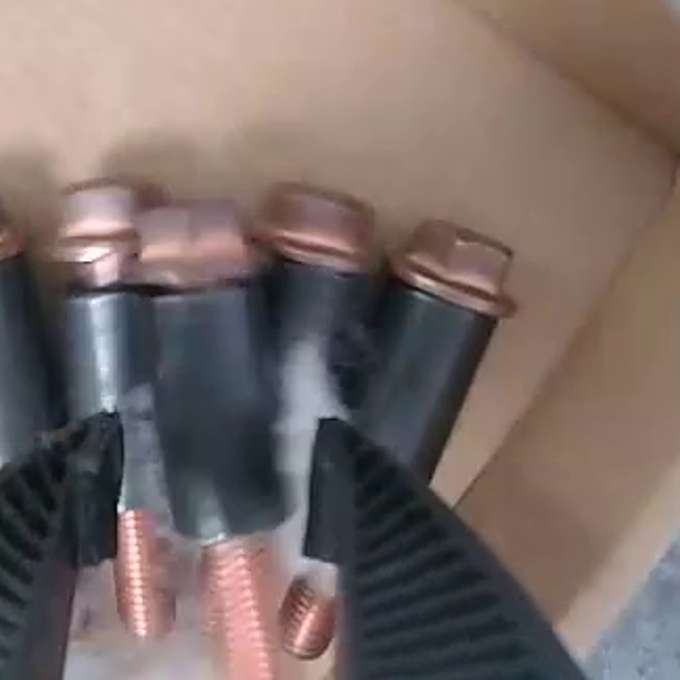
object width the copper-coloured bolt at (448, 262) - 17 mm
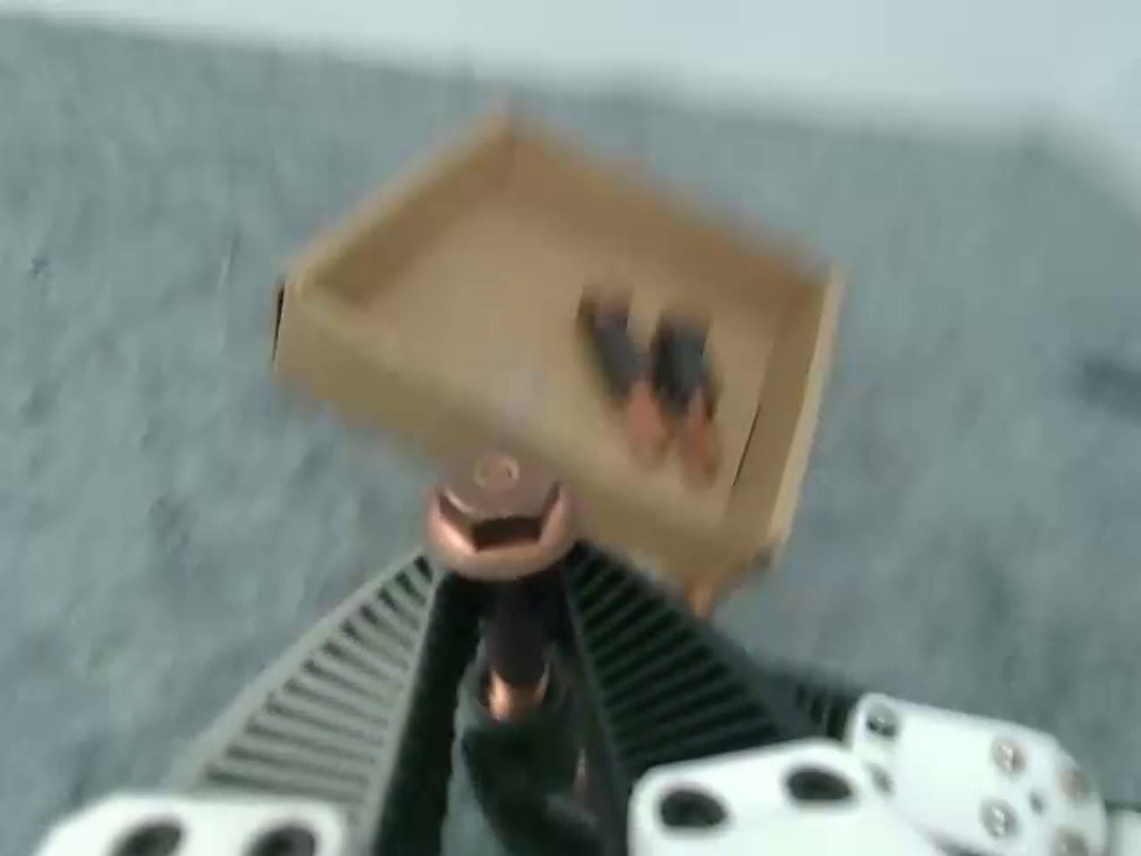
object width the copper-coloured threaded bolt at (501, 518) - 21 mm
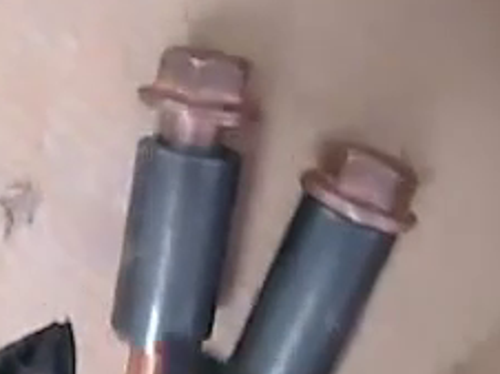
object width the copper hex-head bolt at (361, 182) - 12 mm
